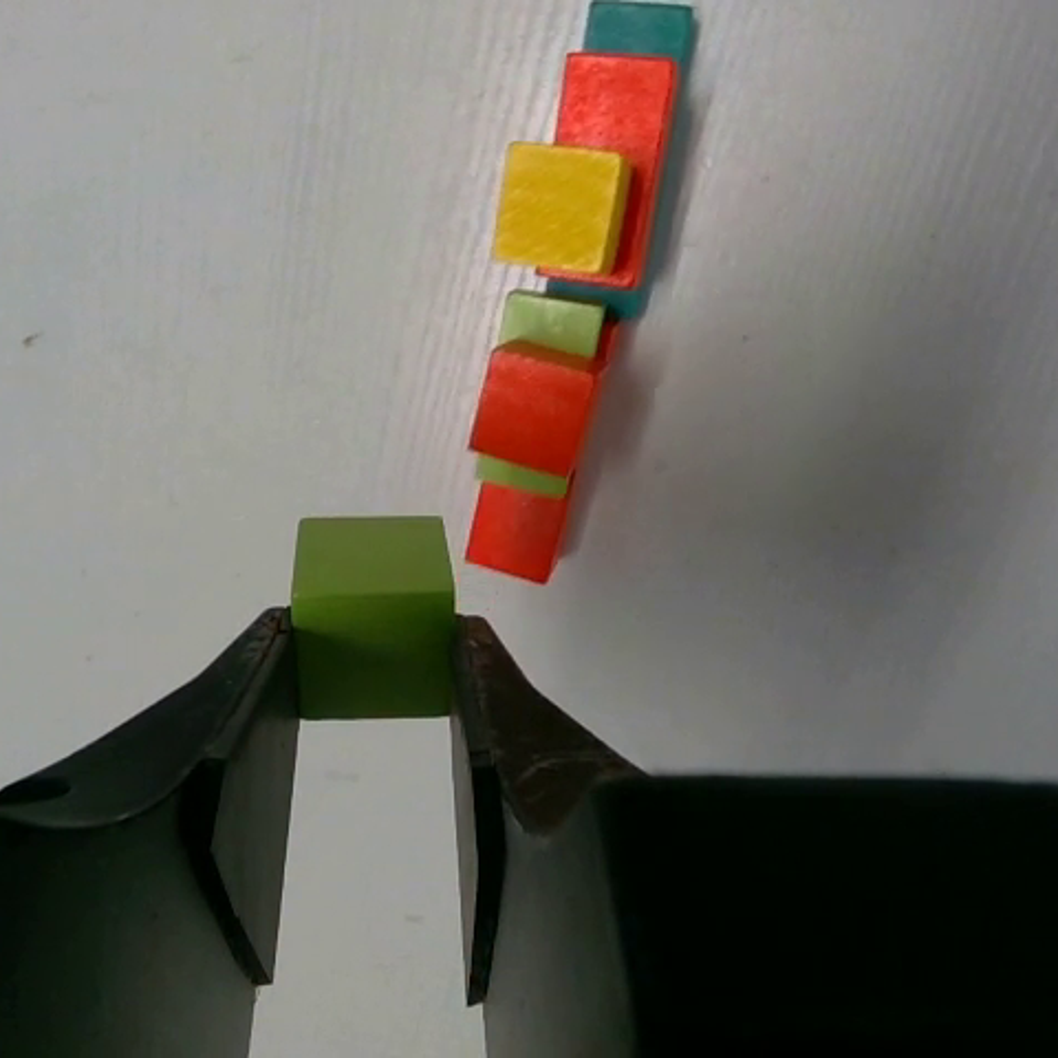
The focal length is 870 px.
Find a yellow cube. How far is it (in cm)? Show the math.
Location: (558, 203)
Edge pixels: (500, 199), (620, 215)
Apparent size = √((620 - 500)² + (215 - 199)²) = 121 px
Physical size ≈ 2.6 cm
Distance = focal length · physical size / apparent size = 870 · 2.6 / 121 = 18.7 cm
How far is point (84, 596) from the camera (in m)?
0.337
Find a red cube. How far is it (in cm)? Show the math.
Location: (532, 408)
Edge pixels: (520, 464), (549, 349)
Apparent size = √((549 - 520)² + (464 - 349)²) = 119 px
Physical size ≈ 2.7 cm
Distance = focal length · physical size / apparent size = 870 · 2.7 / 119 = 19.7 cm
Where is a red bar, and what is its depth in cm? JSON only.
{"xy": [613, 122], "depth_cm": 19.7}
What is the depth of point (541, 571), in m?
0.249
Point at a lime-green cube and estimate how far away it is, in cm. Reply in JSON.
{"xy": [373, 613], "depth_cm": 13.4}
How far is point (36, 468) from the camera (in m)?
0.326
